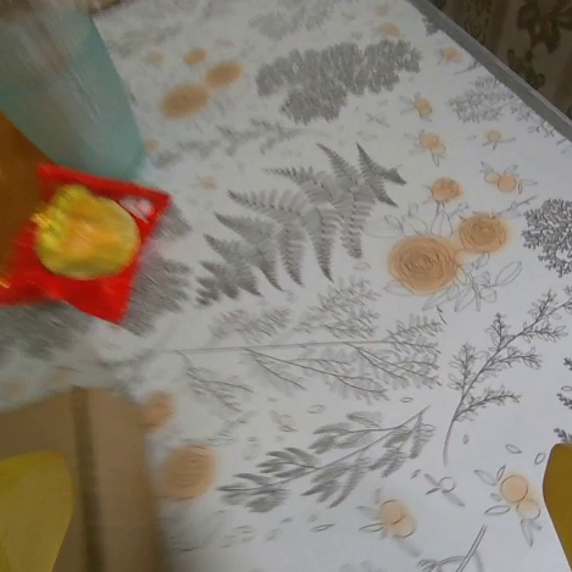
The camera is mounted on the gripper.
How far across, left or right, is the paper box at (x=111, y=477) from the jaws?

left by 8.3 cm

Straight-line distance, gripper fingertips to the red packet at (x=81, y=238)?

25.1 cm

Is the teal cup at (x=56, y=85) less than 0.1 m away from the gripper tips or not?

nope

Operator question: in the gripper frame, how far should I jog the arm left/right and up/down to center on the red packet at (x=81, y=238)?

left by 13.6 cm, down by 2.1 cm

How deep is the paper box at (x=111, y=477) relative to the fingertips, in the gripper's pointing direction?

8.2 cm

